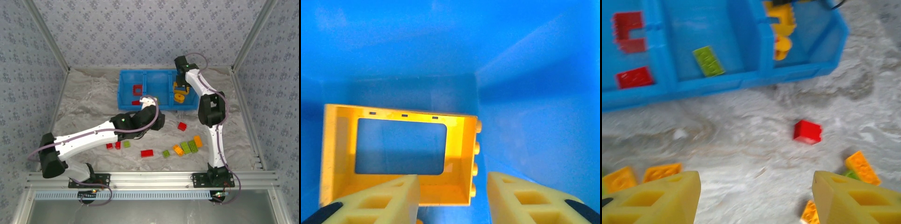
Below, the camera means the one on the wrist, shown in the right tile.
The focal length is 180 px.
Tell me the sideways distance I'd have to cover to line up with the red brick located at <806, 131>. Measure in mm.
Right: 86 millimeters
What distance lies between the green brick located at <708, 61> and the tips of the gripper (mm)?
285 millimeters
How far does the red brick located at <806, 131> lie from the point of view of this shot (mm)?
314 millimeters
